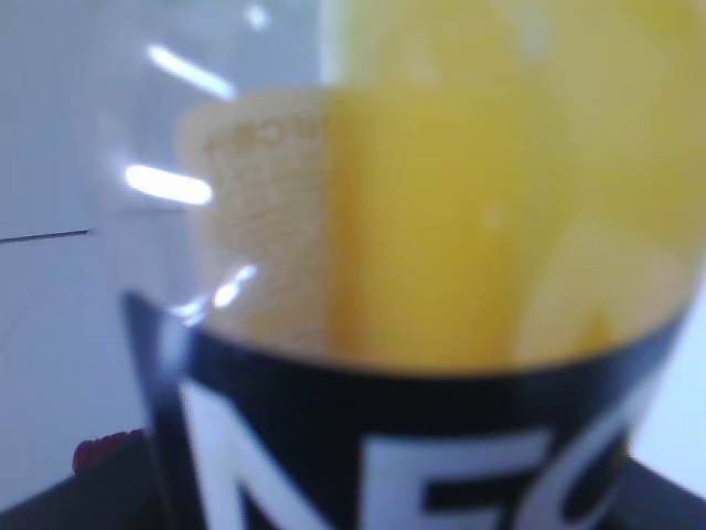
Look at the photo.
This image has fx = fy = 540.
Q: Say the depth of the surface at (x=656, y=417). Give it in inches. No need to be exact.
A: Approx. 9 in
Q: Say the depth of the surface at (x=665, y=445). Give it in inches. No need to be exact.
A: Approx. 9 in
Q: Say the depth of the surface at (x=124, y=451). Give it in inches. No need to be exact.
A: Approx. 3 in
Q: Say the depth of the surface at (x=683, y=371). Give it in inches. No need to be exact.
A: Approx. 8 in
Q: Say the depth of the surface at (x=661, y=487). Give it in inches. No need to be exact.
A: Approx. 3 in
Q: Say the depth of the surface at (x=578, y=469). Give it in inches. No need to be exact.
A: Approx. 3 in
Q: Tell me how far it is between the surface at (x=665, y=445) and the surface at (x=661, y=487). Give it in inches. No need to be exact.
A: Approx. 7 in
